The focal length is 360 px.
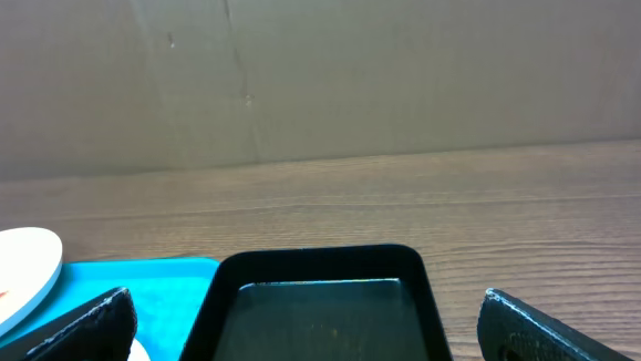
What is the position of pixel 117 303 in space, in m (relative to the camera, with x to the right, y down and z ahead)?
(-0.050, 0.030, 0.085)

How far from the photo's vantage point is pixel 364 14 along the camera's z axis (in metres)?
0.53

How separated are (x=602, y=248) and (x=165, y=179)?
2.041 feet

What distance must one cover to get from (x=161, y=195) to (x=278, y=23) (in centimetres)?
33.1

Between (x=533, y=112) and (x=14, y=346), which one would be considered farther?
(x=533, y=112)

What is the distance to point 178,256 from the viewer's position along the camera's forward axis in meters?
0.43

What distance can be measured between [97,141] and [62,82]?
0.12 m

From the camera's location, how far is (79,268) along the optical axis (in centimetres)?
39.4

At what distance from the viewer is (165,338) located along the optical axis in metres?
0.31

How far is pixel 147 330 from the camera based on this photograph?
0.32 m

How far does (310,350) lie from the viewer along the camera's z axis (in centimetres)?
29.1

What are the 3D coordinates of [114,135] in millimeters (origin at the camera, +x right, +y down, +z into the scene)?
(-381, -83, 644)

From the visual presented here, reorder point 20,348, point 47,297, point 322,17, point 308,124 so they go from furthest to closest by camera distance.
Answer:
point 308,124
point 322,17
point 47,297
point 20,348

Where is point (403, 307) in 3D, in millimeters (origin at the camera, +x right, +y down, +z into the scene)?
(73, 112, 321)

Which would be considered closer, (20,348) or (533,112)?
(20,348)

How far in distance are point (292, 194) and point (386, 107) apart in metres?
0.21

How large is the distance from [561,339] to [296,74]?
549 mm

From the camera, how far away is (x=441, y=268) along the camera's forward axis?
0.37 meters

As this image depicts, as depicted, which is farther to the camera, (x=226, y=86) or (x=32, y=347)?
(x=226, y=86)

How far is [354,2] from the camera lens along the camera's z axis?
52.1 cm

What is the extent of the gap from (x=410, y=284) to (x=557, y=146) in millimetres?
420

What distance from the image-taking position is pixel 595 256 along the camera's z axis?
36.1 cm

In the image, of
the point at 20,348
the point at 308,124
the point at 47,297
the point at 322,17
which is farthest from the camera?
the point at 308,124
